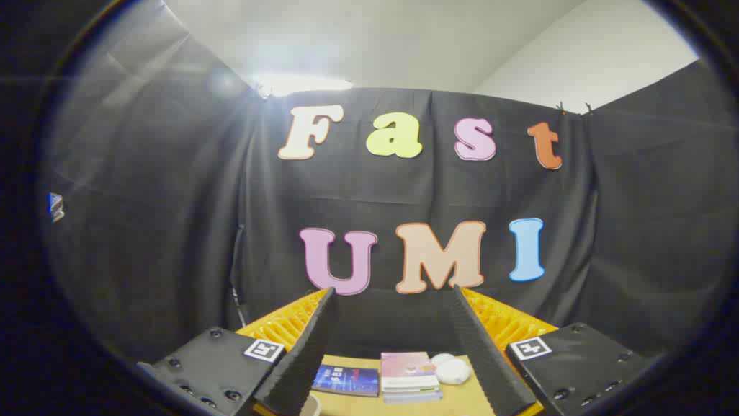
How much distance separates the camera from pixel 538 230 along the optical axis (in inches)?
33.24

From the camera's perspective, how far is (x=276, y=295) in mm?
959

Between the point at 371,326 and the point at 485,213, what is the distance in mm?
741

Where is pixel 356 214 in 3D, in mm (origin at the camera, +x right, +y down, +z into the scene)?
(-54, 31, 982)

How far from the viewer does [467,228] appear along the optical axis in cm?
89.5

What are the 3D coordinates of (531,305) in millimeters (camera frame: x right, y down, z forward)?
(693, 513, 783)

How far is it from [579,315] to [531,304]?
31.9 centimetres

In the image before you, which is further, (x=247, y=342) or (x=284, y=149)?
(x=284, y=149)

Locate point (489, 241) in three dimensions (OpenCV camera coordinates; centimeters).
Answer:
(49.1, 16.3, 88.0)

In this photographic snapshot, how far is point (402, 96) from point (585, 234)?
3.982 ft

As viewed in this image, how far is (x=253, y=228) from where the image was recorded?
1025 mm

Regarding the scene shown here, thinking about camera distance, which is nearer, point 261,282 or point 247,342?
point 247,342

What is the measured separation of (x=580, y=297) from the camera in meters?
0.712

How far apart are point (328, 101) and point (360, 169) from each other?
0.495 metres

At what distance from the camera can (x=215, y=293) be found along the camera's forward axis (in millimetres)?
841

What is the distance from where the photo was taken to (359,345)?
89.8 cm

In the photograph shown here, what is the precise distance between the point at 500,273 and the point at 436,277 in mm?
279

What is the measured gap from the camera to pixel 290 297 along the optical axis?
0.953 meters

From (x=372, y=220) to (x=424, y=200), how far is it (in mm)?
232

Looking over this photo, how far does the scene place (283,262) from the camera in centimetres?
98.4

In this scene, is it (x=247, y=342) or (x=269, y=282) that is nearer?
(x=247, y=342)
